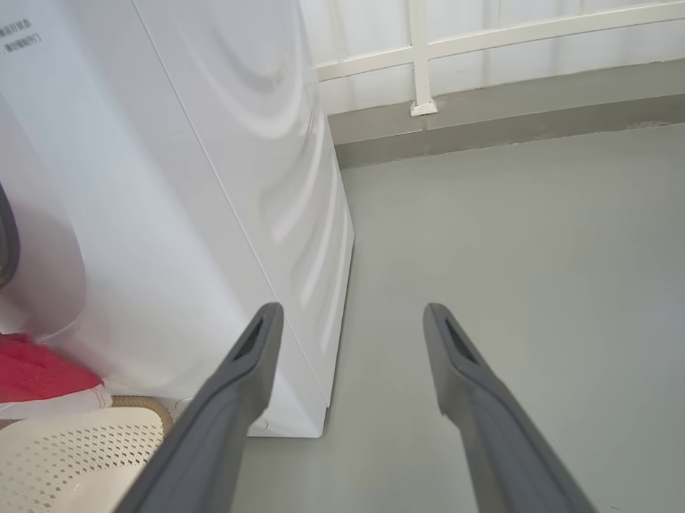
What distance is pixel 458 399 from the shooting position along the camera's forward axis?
0.252 ft

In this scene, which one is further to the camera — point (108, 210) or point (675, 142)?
point (675, 142)

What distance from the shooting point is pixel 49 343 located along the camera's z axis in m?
0.34

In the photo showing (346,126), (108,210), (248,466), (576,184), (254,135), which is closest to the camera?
(108,210)

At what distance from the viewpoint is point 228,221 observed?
0.26 meters

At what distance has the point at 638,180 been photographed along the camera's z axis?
654mm

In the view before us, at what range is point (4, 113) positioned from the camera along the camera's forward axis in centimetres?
19.4

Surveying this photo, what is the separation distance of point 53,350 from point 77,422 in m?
0.14

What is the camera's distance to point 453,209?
2.373ft

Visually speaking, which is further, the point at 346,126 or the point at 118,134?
the point at 346,126

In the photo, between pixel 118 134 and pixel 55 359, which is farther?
pixel 55 359

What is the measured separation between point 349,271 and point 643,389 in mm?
436

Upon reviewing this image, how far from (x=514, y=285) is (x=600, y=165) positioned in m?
0.39

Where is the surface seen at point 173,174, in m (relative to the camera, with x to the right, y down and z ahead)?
(-0.098, -0.048, 0.204)

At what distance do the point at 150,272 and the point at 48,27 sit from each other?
0.488 feet

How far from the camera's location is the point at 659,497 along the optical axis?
31.6cm

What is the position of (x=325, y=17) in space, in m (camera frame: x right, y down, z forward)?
(-0.044, -0.588, 0.863)

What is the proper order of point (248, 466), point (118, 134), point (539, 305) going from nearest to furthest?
1. point (118, 134)
2. point (248, 466)
3. point (539, 305)

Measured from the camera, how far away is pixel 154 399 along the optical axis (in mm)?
380

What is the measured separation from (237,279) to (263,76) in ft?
0.66

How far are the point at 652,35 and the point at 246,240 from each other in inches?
45.39

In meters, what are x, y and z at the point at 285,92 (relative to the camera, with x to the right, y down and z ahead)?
(-0.064, -0.182, 0.391)

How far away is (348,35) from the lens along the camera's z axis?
885 mm
